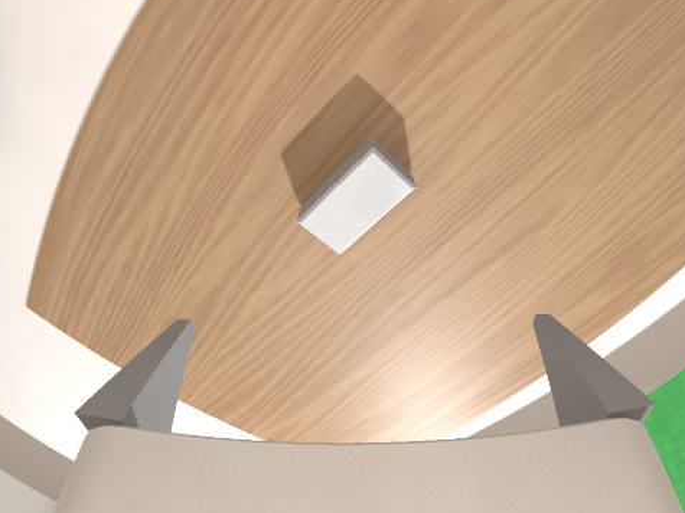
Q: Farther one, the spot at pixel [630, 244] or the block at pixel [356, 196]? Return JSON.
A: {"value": "spot at pixel [630, 244]"}
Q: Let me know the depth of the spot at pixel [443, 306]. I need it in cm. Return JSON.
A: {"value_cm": 23.1}
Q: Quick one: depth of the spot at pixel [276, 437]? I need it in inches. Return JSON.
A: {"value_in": 12.4}
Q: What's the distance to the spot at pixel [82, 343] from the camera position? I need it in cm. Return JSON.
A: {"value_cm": 26.2}
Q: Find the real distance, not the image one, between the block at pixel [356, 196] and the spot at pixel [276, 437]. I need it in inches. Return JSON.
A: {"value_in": 9.0}
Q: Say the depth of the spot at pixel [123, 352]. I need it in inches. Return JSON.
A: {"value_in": 10.4}
